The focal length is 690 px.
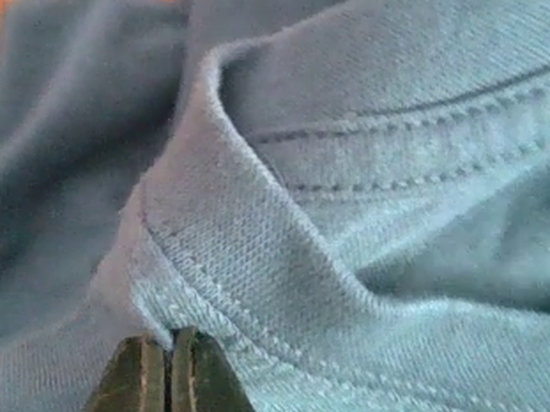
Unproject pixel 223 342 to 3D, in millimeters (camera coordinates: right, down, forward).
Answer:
(-8, 21, 109)

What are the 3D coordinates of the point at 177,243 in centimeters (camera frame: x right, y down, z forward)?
(-1.5, 0.6, 10.7)

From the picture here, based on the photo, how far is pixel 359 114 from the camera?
0.129 metres

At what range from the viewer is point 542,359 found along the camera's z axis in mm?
167

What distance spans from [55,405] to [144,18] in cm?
13.1

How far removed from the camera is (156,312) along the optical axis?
0.341 ft

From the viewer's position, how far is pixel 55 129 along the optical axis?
184 mm

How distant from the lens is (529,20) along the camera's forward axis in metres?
0.133

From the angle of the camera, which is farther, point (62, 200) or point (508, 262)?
point (62, 200)

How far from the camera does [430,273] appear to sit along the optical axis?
0.156 metres

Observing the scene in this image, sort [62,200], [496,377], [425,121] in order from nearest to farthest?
[425,121] < [496,377] < [62,200]

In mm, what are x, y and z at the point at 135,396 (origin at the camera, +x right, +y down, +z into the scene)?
(-16, 21, 79)

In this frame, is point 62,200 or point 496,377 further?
point 62,200

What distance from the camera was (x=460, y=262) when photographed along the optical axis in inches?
6.21

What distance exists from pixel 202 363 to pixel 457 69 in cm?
7.5

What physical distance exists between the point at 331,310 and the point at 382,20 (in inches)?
2.15

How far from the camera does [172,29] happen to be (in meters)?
0.214

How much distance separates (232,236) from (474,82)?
0.182ft

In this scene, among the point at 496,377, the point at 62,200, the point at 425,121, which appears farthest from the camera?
the point at 62,200

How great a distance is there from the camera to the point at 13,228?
0.592 ft

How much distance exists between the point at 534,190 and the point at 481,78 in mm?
35

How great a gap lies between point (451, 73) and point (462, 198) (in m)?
0.024
